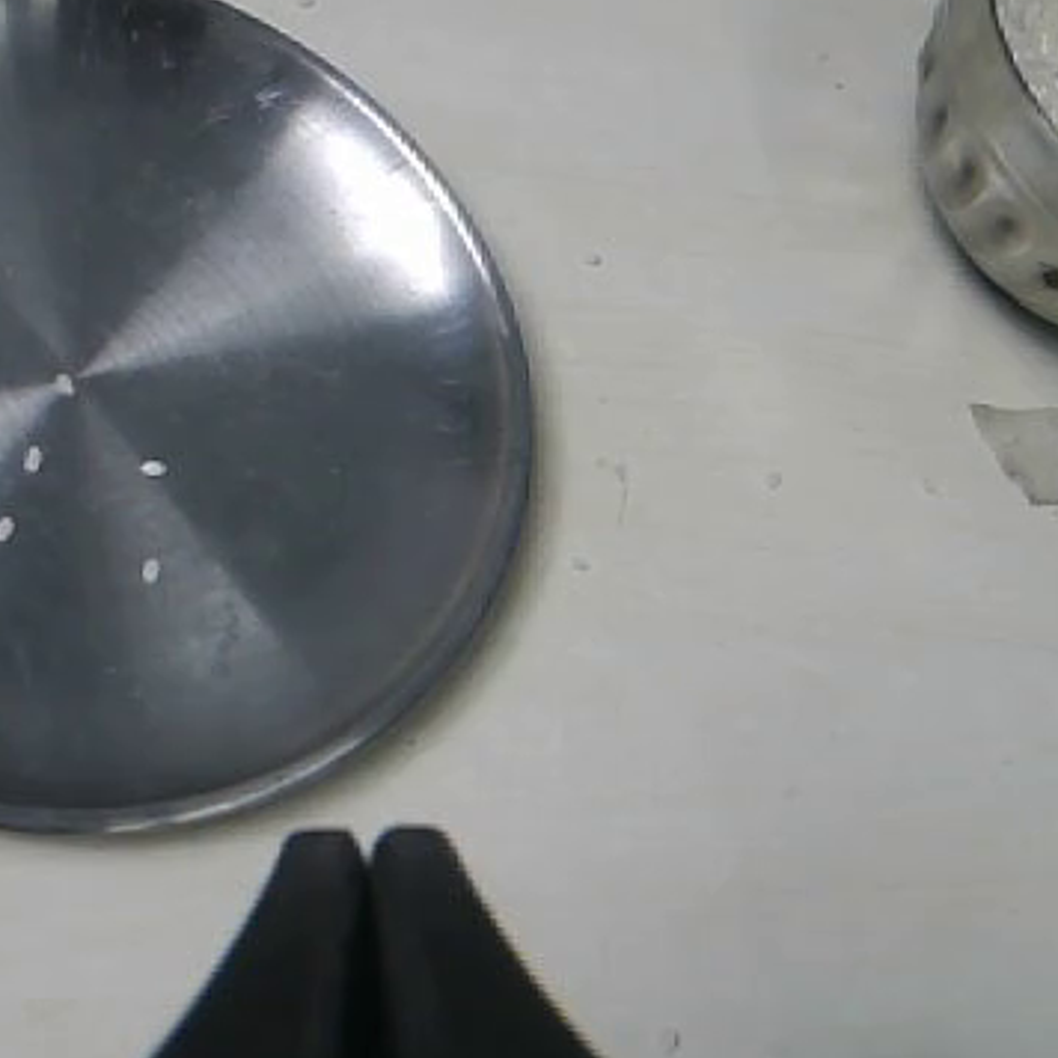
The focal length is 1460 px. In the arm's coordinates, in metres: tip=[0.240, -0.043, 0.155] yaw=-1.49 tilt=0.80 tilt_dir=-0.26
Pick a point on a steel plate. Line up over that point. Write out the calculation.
Steel plate: at (268, 263)
Spot straight below the gripper: (62, 1053)
Offset right in the picture ~ 0.034 m
Offset up in the picture ~ 0.170 m
Picture right, in the arm's axes = (cos(yaw), sin(yaw)) = (cos(-1.49), sin(-1.49)) = (0.081, -0.997)
Picture up, in the arm's axes = (-sin(yaw), cos(yaw)) = (0.997, 0.081)
Move = offset right * picture right + offset up * picture up = 0.034 * (0.081, -0.997) + 0.170 * (0.997, 0.081) = (0.172, -0.020) m
Target = tip + move = (0.240, -0.043) + (0.172, -0.020) = (0.412, -0.063) m
Length of the move = sqrt(0.172**2 + (-0.020)**2) = 0.173 m
Lined up before moving (within 0.02 m)? 0.173 >= 0.02, so no
